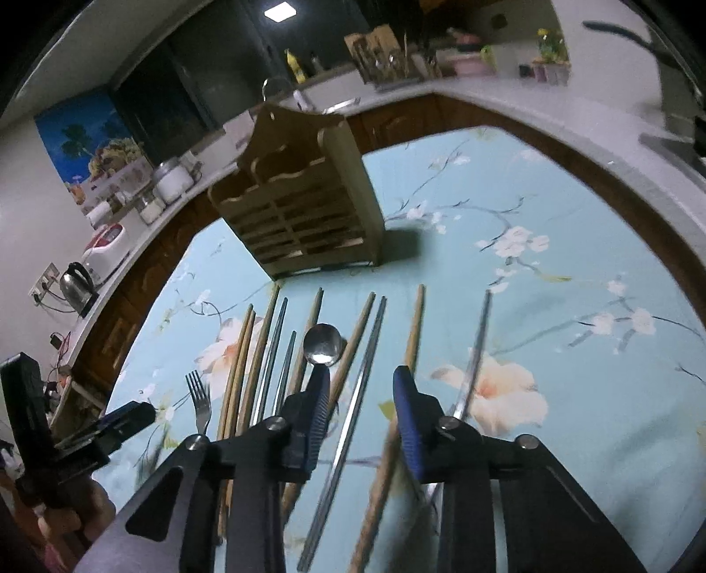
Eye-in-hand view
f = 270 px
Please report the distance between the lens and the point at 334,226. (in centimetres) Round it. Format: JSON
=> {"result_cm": 25}
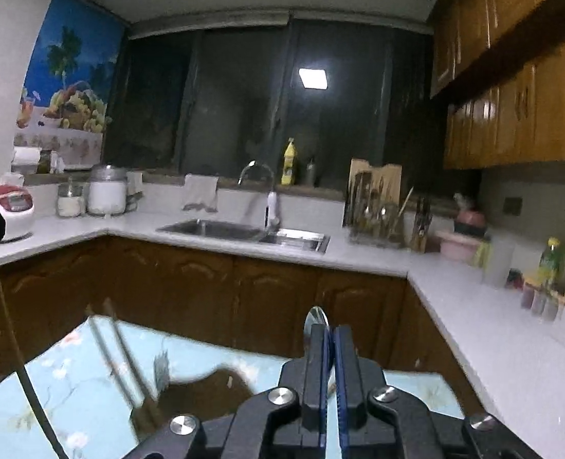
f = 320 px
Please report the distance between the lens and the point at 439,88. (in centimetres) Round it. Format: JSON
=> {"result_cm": 147}
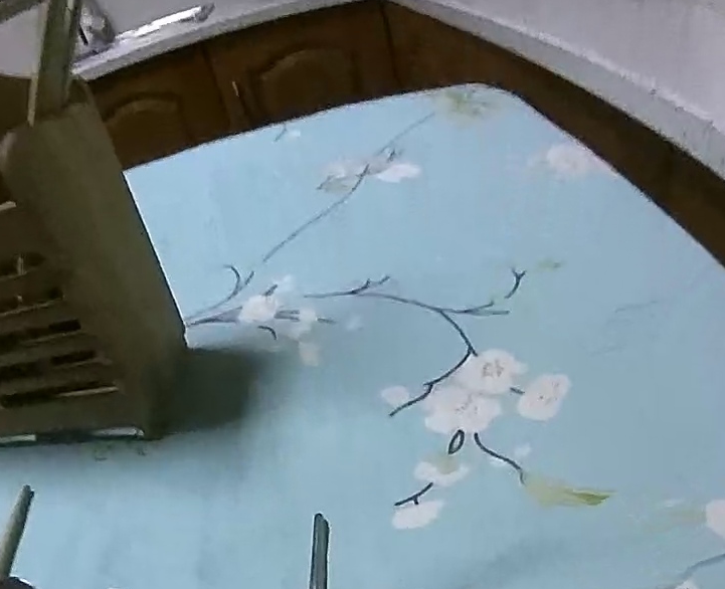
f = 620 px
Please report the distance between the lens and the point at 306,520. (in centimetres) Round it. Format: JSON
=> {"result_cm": 20}
